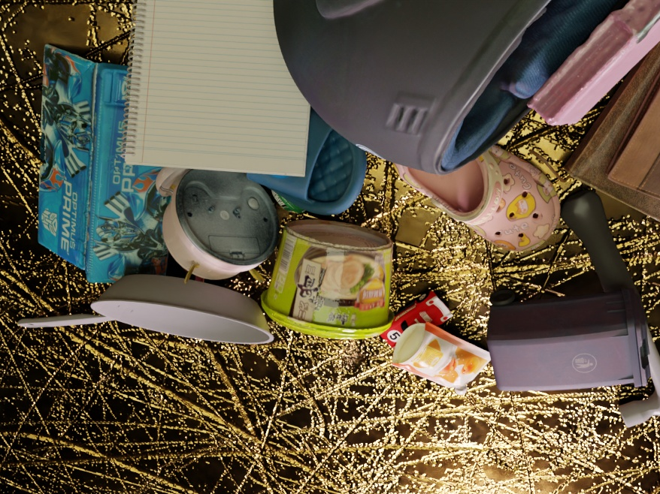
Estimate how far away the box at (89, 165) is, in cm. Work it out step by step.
Edges: (102, 62), (102, 282)
True size ~ 24.0 cm
Apparent size = 282 - 62 = 220 px
Focal length ~ 690 px
Depth = focal length * true size / apparent size = 690 * 24.0 / 220 = 75.3 cm
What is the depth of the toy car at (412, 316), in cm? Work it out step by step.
Edges: (386, 342), (442, 301)
True size ~ 8.3 cm
Apparent size = sqrt((442 - 386)**2 + (342 - 301)**2) = 69 px
Depth = focal length * true size / apparent size = 690 * 8.3 / 69 = 83.0 cm
